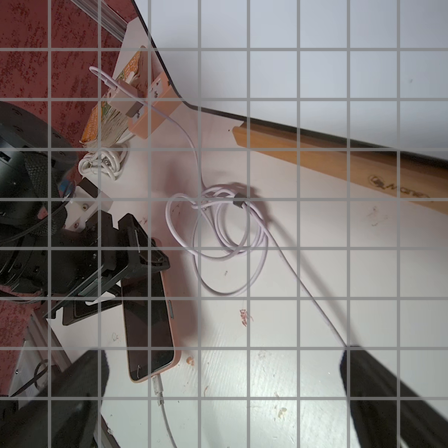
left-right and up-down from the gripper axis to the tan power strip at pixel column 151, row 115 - Left: 12.2 cm; up: 4.4 cm.
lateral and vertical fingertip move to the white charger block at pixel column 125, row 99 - Left: 16.2 cm; up: 6.8 cm.
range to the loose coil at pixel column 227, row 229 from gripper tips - 21.3 cm.
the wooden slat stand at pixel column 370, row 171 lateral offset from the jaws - Right: 9.7 cm.
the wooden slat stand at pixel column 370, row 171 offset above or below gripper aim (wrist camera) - Up: 4.1 cm.
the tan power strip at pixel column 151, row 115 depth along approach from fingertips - 39.5 cm.
